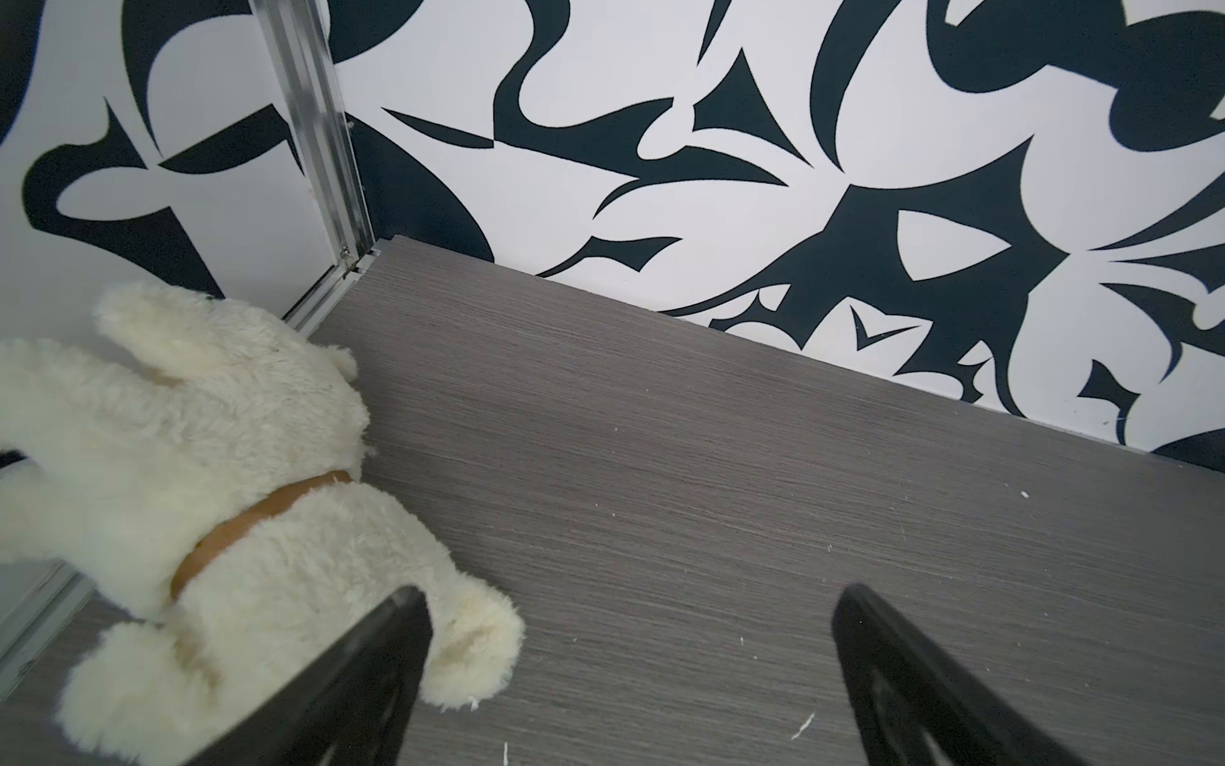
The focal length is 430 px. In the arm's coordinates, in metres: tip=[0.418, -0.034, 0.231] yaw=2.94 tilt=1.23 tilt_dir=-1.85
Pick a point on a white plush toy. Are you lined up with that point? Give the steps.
White plush toy: at (172, 453)
Spot straight below the gripper: (538, 727)
Error right in the image ≈ -0.183 m
Error up in the image ≈ 0.076 m
Image right, in the arm's axes = (cos(yaw), sin(yaw)) = (cos(2.94), sin(2.94)) = (-0.980, 0.200)
Image up, in the arm's axes = (-sin(yaw), cos(yaw)) = (-0.200, -0.980)
Move = error right × image right + error up × image up = -0.183 × (-0.980, 0.200) + 0.076 × (-0.200, -0.980) = (0.164, -0.111) m
New position = tip + move = (0.418, -0.034) + (0.164, -0.111) = (0.582, -0.145) m
Distance to move = √(0.164² + (-0.111)²) = 0.198 m
Lined up (within 0.02 m)? 0.198 ≥ 0.02, so no
